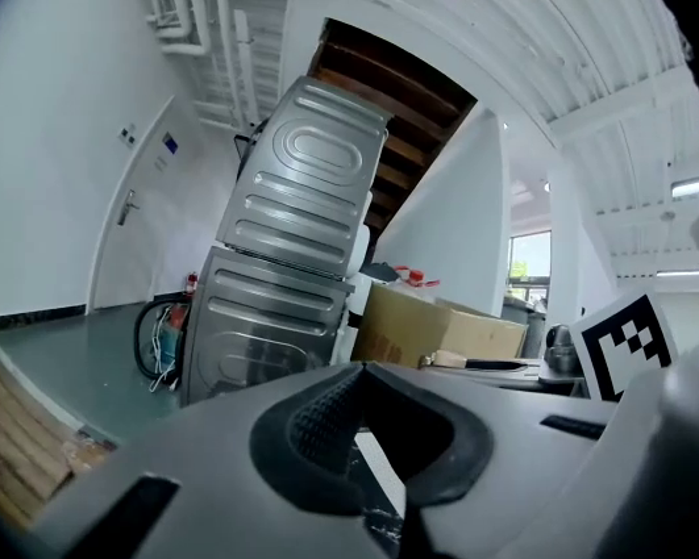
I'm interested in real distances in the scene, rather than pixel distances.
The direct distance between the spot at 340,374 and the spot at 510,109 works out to 1901 millimetres.
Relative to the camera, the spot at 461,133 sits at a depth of 1318 millimetres.
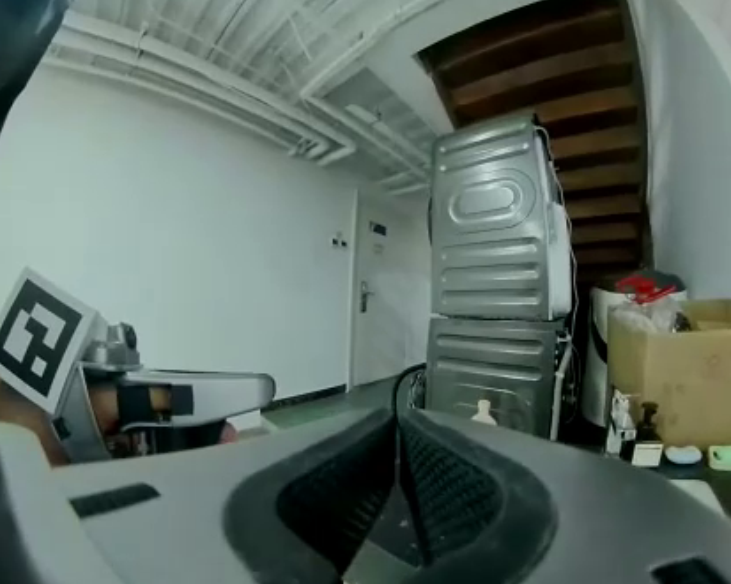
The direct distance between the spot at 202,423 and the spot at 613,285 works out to 1658 millimetres.
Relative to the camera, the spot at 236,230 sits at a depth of 1886 millimetres.
